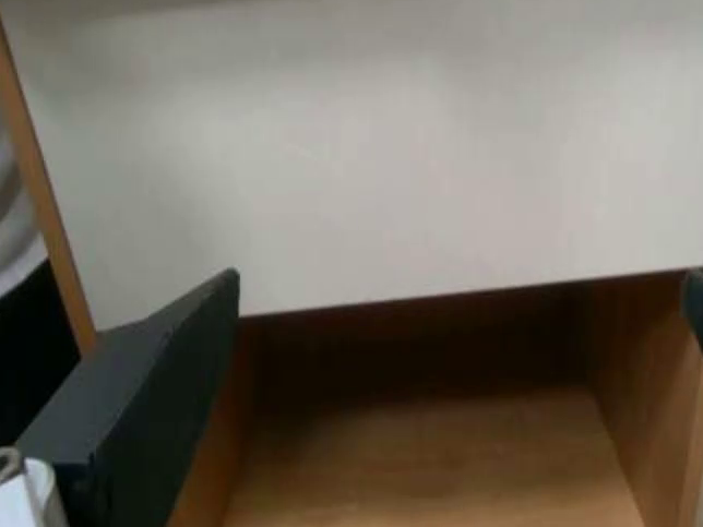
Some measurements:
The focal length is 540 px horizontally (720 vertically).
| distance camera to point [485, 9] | 241 mm |
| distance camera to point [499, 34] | 244 mm |
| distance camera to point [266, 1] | 248 mm |
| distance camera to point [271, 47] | 255 mm |
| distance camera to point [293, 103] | 264 mm |
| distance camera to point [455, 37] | 246 mm |
